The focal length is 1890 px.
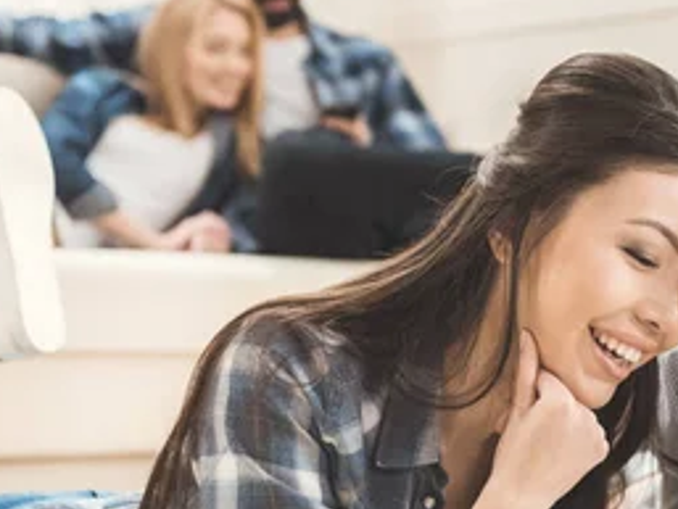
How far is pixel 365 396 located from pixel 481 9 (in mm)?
3080

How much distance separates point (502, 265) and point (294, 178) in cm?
183

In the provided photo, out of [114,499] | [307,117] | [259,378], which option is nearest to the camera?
[259,378]

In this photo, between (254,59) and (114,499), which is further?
(254,59)

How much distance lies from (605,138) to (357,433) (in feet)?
0.92

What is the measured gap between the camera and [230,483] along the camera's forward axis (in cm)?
135

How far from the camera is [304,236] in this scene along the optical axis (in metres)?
3.26

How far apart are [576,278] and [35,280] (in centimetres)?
78

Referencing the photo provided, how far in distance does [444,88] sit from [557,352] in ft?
10.4

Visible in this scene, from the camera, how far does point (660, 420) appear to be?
4.91ft

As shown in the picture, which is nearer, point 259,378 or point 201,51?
point 259,378

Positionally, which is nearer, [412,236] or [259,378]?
[259,378]

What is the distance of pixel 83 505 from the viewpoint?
1.68 meters

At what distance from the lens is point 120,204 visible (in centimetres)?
342

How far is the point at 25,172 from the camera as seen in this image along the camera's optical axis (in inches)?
79.0

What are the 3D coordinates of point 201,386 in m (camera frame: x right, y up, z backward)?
(-0.10, -0.10, -1.40)

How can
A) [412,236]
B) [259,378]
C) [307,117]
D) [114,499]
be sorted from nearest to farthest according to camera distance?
[259,378], [114,499], [412,236], [307,117]

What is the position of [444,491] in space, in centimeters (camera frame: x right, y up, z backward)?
(8, -18, -143)

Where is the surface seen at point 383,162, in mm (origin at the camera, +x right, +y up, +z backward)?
(76, 157, -3230)

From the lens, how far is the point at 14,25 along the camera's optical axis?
3.61 m

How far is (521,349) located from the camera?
1.39 metres

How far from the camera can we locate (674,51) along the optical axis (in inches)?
150

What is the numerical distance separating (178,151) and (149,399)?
0.72 meters
